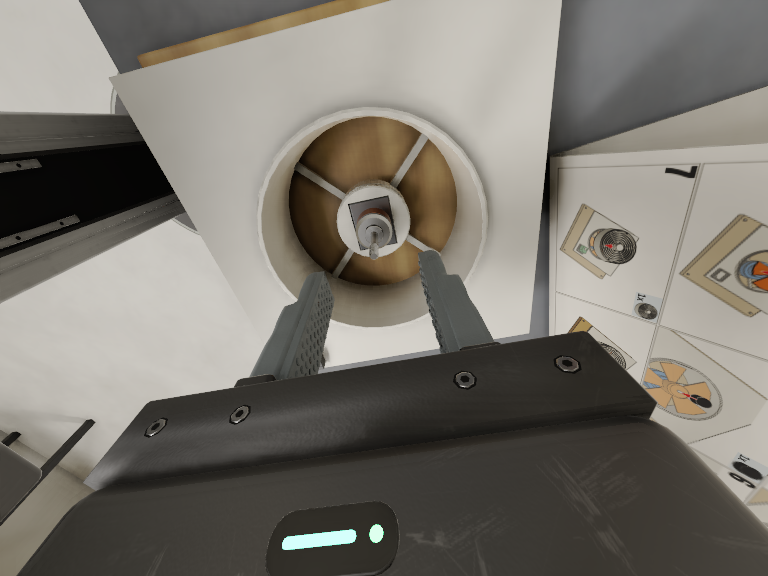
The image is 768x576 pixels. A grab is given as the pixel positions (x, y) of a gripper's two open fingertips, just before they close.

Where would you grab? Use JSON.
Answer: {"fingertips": [[355, 84], [361, 140]]}

